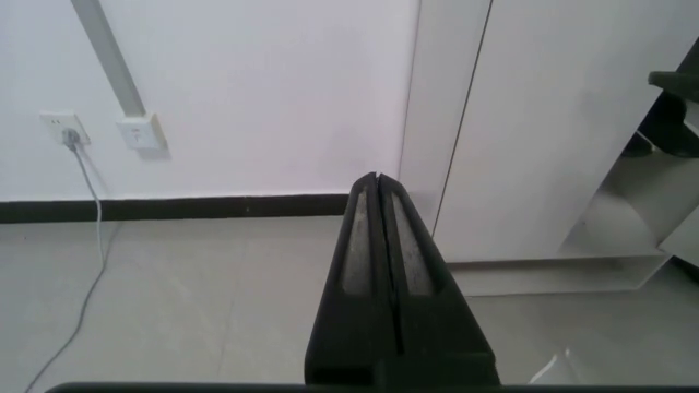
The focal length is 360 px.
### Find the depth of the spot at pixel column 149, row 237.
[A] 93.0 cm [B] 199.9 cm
[A]

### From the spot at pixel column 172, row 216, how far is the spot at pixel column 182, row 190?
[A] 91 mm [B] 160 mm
[A]

